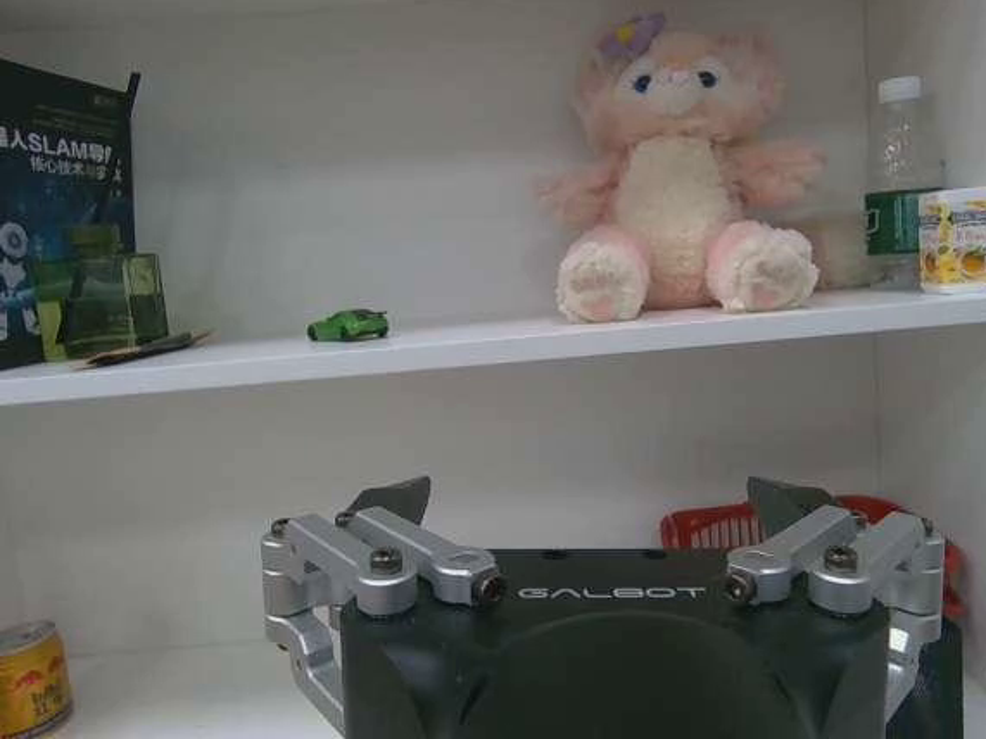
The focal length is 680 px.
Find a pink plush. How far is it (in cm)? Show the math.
Position in the image: (674, 104)
Edge pixels: (572, 173), (820, 155)
Span in the image = √((820 − 572)² + (173 − 155)²) = 249 px
True span ≈ 21.2 cm
Distance from the camera = focal length × true span ÷ span in the image = 680 × 21.2 ÷ 249 = 57.9 cm
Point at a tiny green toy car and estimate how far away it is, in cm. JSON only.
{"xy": [351, 325], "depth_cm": 54.1}
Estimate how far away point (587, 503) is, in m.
0.74
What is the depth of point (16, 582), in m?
0.74
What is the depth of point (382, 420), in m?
0.73
